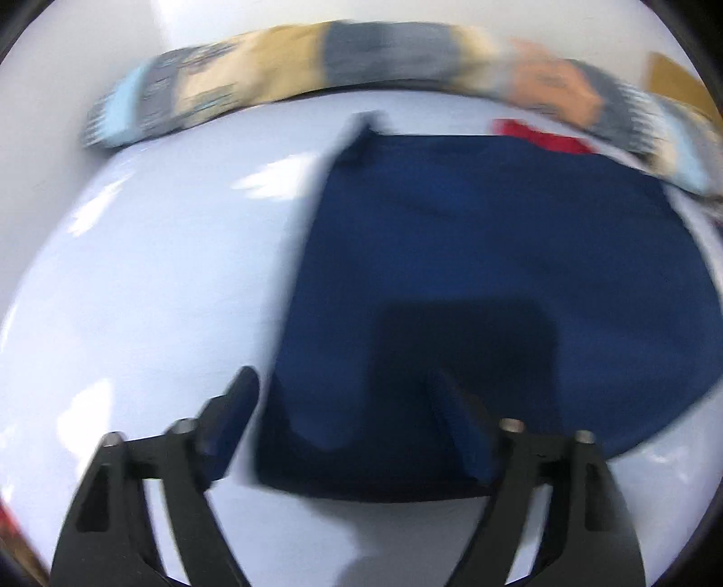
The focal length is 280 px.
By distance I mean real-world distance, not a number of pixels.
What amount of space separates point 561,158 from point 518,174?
0.287ft

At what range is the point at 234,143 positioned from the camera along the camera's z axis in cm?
27.8

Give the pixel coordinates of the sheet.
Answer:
[158, 280]

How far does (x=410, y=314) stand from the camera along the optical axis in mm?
125

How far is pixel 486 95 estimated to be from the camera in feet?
1.06

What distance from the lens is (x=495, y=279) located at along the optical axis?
12.8cm

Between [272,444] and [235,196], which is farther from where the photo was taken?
[235,196]

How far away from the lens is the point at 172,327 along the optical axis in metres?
0.14

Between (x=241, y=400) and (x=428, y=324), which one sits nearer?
(x=241, y=400)

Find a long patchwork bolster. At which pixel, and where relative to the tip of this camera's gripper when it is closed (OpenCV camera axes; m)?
[344,63], offset (-0.005, -0.386, 0.185)

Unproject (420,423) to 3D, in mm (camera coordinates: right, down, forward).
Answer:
(29, 51, 100)

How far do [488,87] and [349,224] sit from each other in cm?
39.6

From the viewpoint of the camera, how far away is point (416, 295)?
0.13 metres

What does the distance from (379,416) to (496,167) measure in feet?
0.65

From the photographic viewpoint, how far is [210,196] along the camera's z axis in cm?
21.6

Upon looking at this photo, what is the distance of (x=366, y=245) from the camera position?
5.80 inches

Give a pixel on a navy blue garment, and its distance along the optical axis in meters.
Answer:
[497,280], 0.128 meters

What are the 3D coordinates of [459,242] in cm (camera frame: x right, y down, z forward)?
(6.1, -2.9, 14.3)

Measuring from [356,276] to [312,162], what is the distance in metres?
0.14

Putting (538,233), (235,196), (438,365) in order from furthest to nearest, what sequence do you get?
1. (235,196)
2. (538,233)
3. (438,365)
